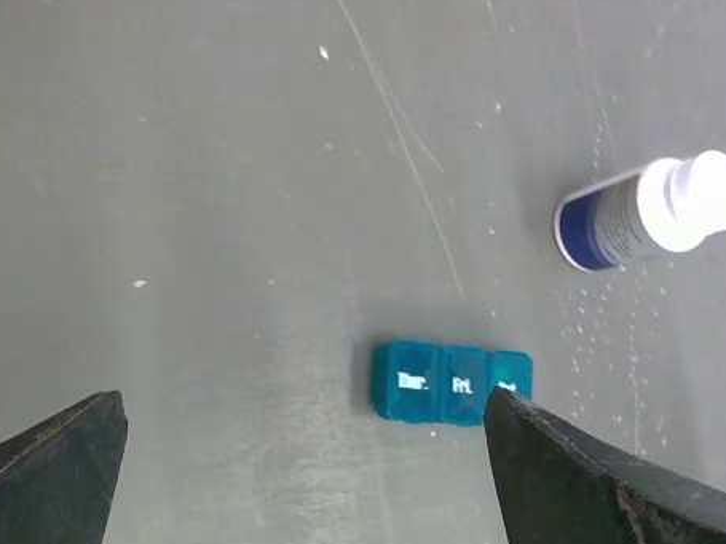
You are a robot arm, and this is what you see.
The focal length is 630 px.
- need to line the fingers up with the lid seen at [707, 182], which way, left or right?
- Right, as far as I can tell.
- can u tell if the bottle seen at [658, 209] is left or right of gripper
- Confirmed: right.
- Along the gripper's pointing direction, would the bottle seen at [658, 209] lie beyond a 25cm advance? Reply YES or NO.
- NO
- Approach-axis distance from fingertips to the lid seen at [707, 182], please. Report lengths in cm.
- I'd say 16.9cm.
